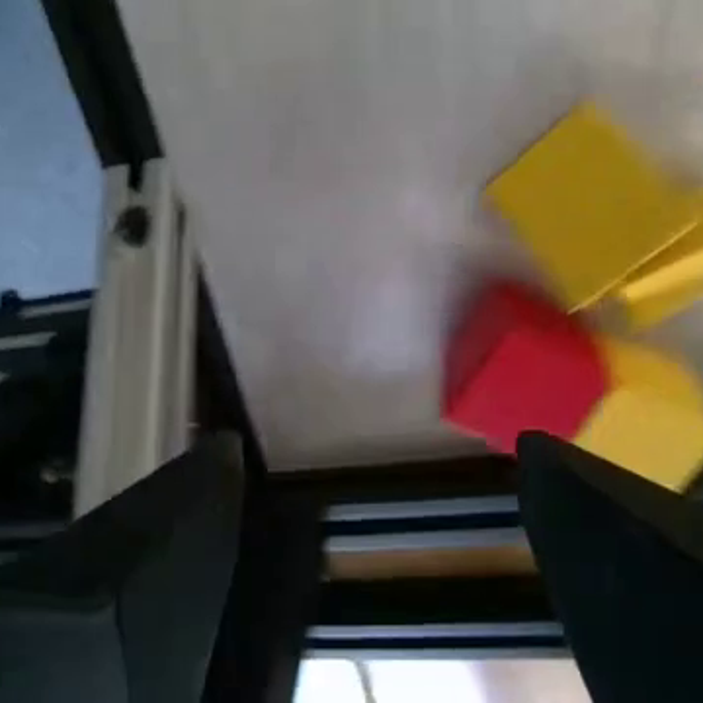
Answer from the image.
> Which side of the small yellow block seen at (657, 426) would you tap to send it away from the middle of the picture, right or left?
(A) left (B) right
A
> If a cover slid in from the right edge of the image, would the red block seen at (522, 373) be hidden after or before the small yellow block seen at (657, 426)?
(A) before (B) after
B
